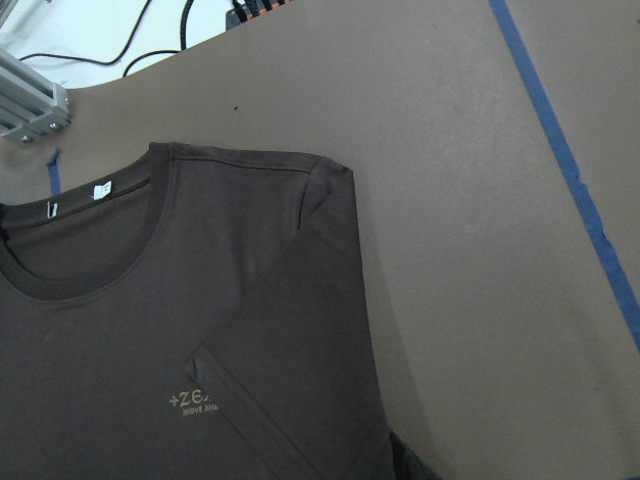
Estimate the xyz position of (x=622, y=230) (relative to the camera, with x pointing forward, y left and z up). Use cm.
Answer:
(28.6, -18.4, 0.6)

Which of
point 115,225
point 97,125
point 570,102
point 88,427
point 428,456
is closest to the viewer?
point 428,456

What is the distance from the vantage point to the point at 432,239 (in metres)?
0.32

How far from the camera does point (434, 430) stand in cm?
29.1

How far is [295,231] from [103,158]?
7.86 inches

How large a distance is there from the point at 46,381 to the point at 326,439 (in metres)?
0.24

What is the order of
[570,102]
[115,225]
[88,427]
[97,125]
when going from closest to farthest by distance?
[570,102] → [88,427] → [115,225] → [97,125]

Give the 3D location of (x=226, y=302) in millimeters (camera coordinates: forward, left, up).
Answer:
(351, 70, -47)

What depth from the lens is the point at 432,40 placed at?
0.35 m

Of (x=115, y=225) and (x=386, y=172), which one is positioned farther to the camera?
(x=115, y=225)

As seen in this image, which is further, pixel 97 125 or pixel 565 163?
pixel 97 125

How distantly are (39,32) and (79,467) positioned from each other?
0.58 meters

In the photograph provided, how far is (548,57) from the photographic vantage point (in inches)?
12.81

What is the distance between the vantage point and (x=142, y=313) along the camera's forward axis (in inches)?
14.58

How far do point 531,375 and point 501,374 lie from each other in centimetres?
1.7

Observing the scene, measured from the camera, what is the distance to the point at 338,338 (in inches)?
12.51

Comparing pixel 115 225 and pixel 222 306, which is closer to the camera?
pixel 222 306

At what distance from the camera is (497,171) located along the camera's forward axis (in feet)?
1.04

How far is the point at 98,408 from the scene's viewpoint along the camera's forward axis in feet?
1.19

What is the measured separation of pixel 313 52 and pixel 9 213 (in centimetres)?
31.4

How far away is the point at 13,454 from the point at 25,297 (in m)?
0.13

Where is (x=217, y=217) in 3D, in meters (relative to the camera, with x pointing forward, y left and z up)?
(0.372, 0.080, 0.018)

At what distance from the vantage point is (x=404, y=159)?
0.34 meters
